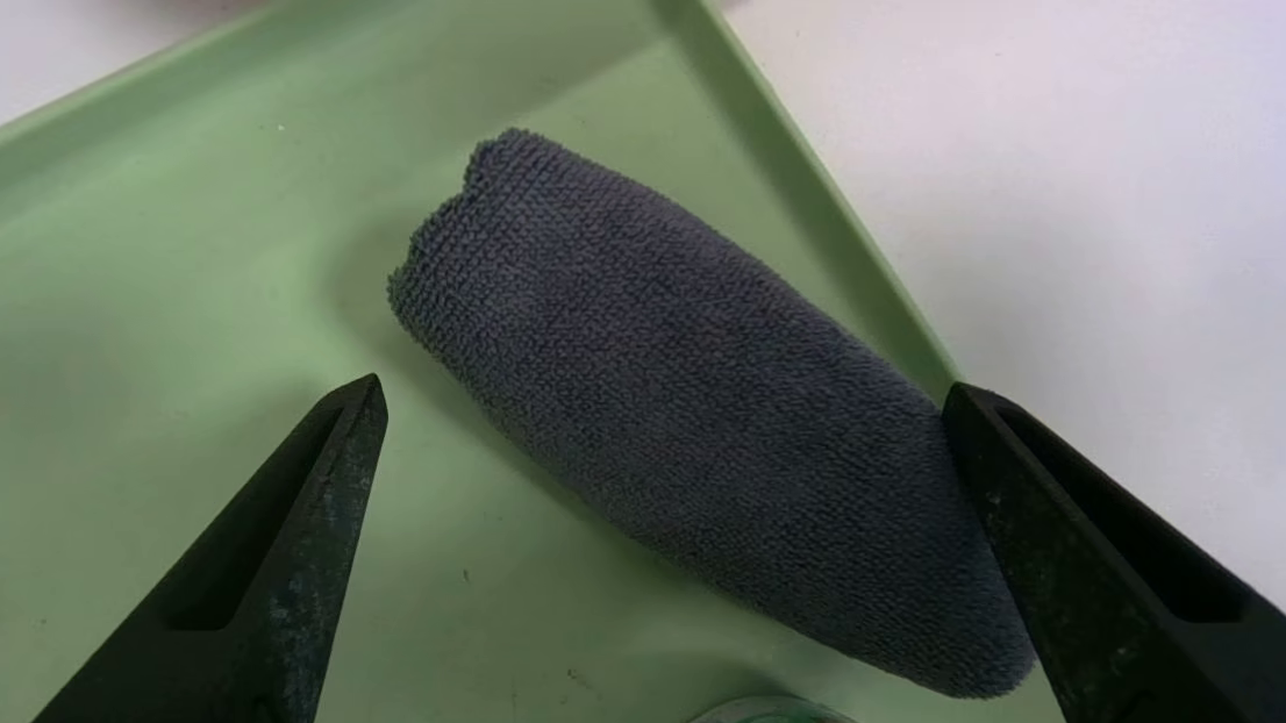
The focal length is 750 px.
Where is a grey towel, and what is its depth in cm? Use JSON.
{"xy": [648, 362], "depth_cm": 11.6}
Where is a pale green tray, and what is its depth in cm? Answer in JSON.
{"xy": [126, 265], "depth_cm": 15.4}
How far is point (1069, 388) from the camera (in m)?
0.192
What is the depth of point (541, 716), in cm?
15.8
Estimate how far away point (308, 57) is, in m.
0.166
